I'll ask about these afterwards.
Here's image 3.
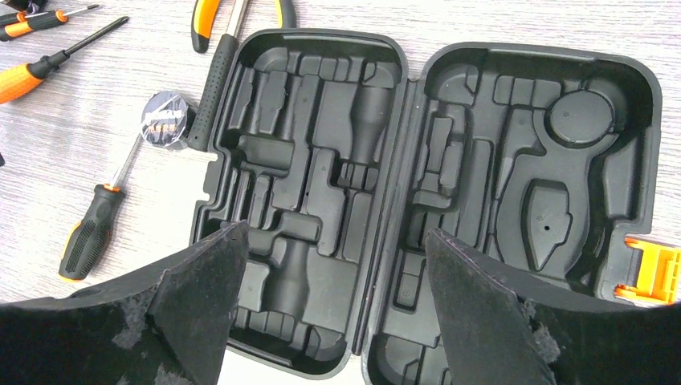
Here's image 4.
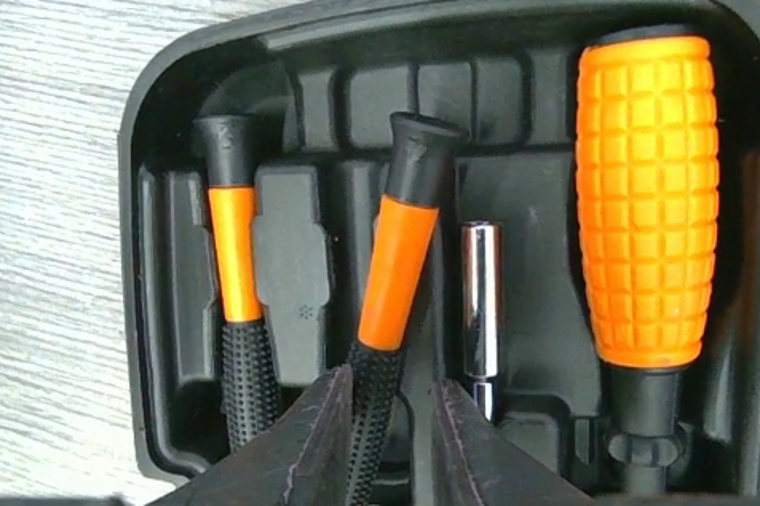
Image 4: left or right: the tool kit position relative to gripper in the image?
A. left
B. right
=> B
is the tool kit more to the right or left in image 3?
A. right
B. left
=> A
